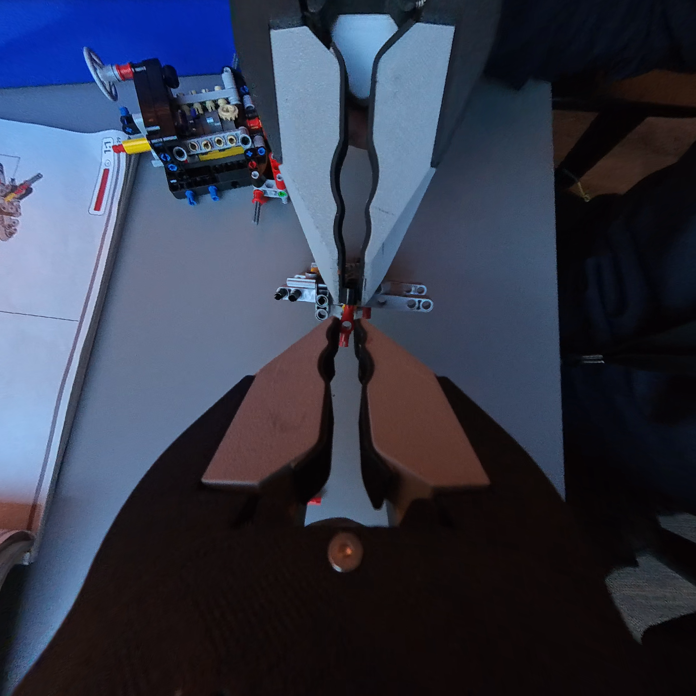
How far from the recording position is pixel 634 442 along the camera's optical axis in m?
0.241

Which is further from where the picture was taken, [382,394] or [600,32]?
[600,32]

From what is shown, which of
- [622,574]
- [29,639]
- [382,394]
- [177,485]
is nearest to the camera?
[177,485]

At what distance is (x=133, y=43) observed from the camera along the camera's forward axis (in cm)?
19.8

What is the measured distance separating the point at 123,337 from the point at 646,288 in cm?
37.7

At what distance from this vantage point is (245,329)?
0.202 meters

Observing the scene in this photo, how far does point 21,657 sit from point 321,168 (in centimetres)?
29.7

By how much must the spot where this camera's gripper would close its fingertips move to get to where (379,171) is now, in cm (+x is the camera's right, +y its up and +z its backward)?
(1.3, 5.5, 3.7)

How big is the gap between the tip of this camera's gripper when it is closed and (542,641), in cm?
12.8

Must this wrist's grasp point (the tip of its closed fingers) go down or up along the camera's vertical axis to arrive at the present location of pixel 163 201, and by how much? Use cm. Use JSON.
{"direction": "up", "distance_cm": 9.0}

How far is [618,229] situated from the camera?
0.815ft

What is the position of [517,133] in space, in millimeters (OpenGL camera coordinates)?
(147, 186, -253)

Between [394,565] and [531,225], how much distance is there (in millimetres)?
277

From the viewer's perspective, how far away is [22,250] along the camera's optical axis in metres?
0.188

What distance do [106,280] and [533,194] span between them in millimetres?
332

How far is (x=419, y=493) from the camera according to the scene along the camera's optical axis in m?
0.064

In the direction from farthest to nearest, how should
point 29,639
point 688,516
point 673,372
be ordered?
point 688,516
point 673,372
point 29,639

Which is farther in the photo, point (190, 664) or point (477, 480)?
point (477, 480)

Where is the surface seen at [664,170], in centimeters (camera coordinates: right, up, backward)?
(26.1, 14.6, -24.1)

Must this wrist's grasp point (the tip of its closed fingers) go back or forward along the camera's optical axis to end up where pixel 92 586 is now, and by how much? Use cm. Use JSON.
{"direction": "back", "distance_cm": 10.3}

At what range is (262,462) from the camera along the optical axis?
68 mm

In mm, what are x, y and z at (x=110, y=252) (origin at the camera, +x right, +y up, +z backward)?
(-159, 64, -195)

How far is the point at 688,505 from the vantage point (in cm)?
23.6

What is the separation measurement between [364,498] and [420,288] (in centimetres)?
14.1

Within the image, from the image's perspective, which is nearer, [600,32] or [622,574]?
[600,32]

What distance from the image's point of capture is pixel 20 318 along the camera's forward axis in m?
0.181

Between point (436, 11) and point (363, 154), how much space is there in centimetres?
14.4
